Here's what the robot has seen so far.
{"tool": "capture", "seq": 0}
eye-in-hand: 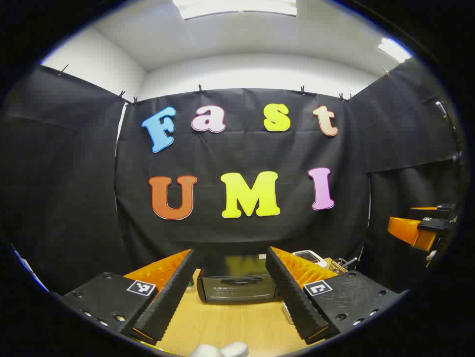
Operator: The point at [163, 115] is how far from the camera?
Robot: Approximately 91.7 centimetres.
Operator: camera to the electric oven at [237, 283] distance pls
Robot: Roughly 39.1 centimetres from the viewpoint.
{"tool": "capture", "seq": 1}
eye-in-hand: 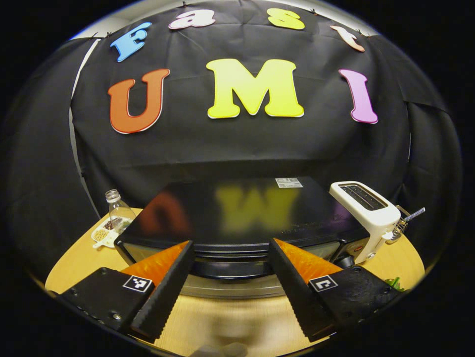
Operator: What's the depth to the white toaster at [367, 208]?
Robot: About 22.0 centimetres.
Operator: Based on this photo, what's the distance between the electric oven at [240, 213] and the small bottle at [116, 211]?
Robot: Somewhere around 23.5 centimetres.
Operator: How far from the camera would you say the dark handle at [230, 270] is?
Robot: Approximately 12.7 centimetres.
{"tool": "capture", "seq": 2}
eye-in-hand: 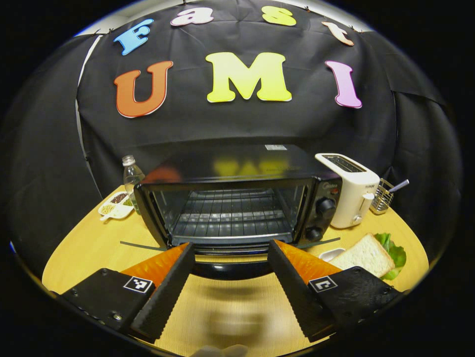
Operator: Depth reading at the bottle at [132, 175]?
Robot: That's 29.6 centimetres.
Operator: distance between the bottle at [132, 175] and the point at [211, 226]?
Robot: Roughly 21.7 centimetres.
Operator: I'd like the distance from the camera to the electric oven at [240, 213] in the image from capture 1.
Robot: The electric oven at [240, 213] in the image from capture 1 sits about 19.5 centimetres away.
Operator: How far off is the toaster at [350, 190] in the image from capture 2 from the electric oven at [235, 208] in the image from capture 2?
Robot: Close to 26.2 centimetres.
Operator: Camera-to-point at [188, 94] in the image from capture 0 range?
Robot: That's 95.6 centimetres.
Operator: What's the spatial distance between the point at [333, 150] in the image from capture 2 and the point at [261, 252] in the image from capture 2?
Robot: That's roughly 60.1 centimetres.
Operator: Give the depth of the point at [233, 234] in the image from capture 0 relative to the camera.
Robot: The point at [233, 234] in the image from capture 0 sits about 82.2 centimetres away.
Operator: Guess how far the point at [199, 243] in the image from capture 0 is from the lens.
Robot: Close to 80.2 centimetres.
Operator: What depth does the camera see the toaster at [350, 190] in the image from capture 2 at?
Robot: The depth is 26.6 centimetres.
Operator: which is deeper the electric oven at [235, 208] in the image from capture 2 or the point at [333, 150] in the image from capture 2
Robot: The more distant is the point at [333, 150] in the image from capture 2.
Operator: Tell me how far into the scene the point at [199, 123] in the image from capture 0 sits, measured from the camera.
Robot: 92.9 centimetres or so.
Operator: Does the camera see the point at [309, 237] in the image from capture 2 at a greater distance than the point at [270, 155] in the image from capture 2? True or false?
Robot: False.
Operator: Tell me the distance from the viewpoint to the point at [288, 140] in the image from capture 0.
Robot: 93.1 centimetres from the camera.
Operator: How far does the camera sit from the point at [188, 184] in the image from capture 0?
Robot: I'd estimate 87.0 centimetres.
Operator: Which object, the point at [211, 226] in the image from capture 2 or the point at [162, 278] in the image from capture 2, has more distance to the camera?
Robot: The point at [211, 226] in the image from capture 2, by depth.
